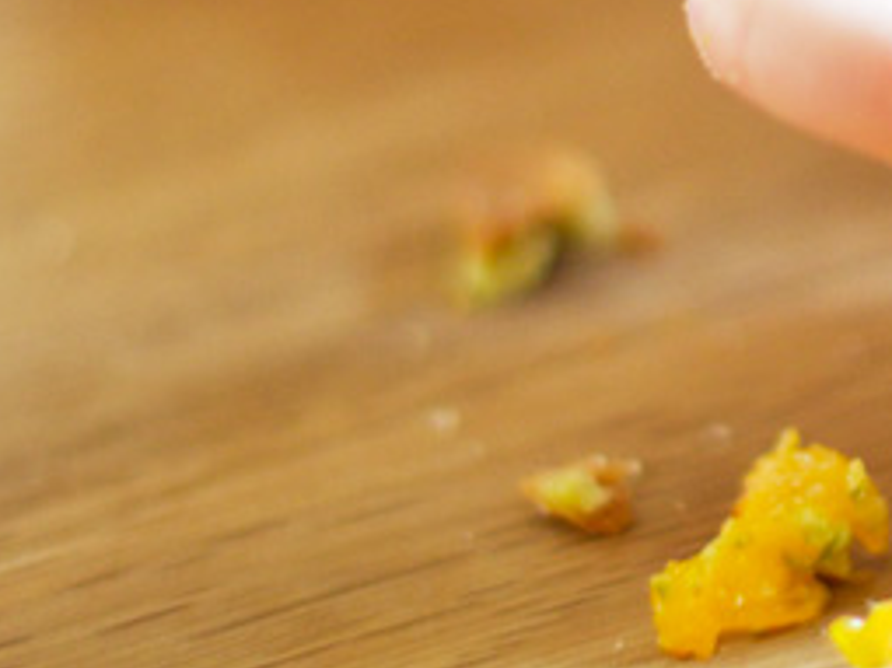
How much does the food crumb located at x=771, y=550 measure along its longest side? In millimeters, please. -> 19 mm
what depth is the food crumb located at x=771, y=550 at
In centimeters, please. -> 29.6 cm
